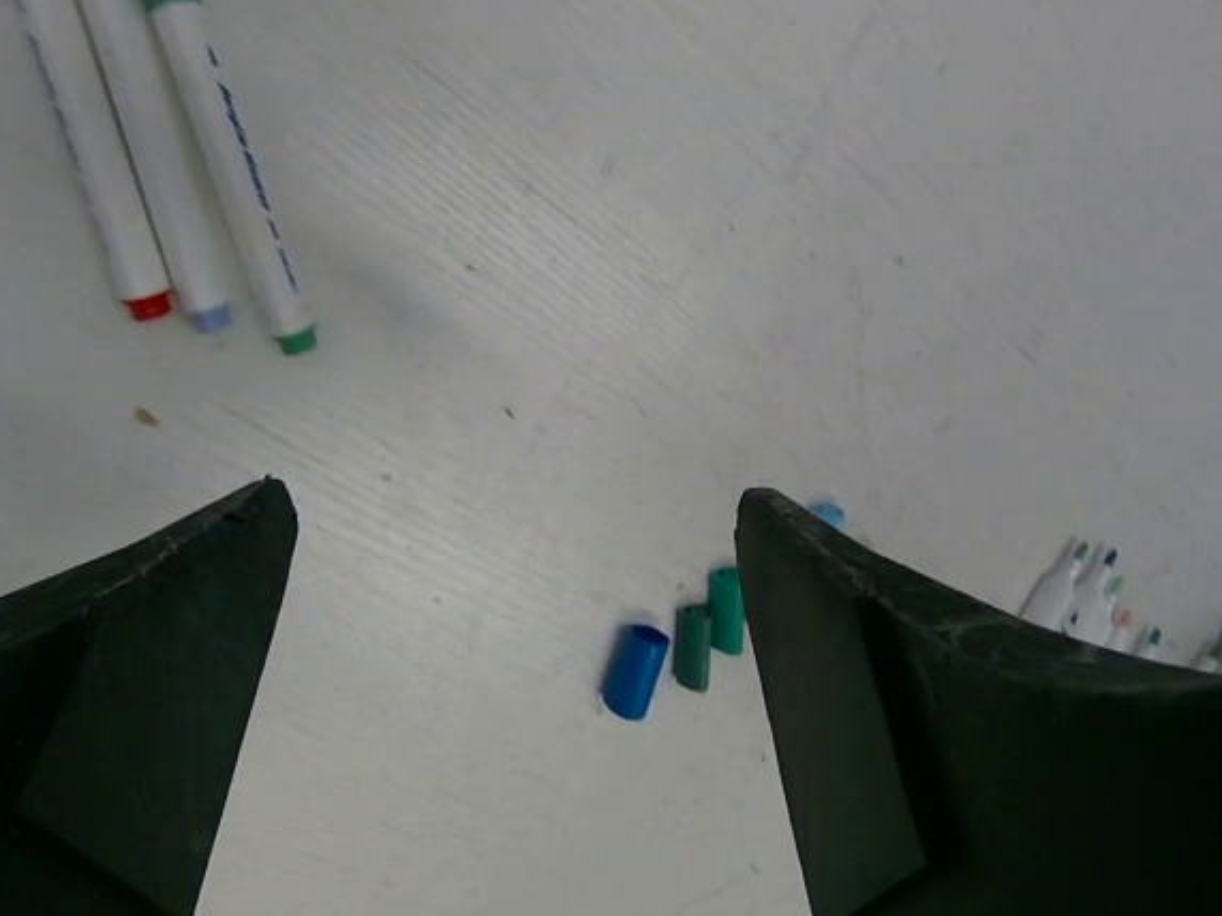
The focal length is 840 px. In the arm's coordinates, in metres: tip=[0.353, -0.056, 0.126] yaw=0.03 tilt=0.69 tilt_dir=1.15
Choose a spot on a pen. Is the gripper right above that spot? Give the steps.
Pen: at (54, 28)
Going straight down, the gripper lands at: (398, 370)
Error right in the image ≈ -0.078 m
Error up in the image ≈ 0.090 m
Image right, in the arm's axes = (cos(yaw), sin(yaw)) = (cos(0.03), sin(0.03)) = (1.000, 0.030)
Image up, in the arm's axes = (-sin(yaw), cos(yaw)) = (-0.030, 1.000)
Move = error right · image right + error up · image up = -0.078 · (1.000, 0.030) + 0.090 · (-0.030, 1.000) = (-0.081, 0.088) m
Target = tip + move = (0.353, -0.056) + (-0.081, 0.088) = (0.272, 0.032) m
Distance to move = √((-0.081)² + 0.088²) = 0.120 m
Lined up (within 0.02 m)? 0.120 ≥ 0.02, so no
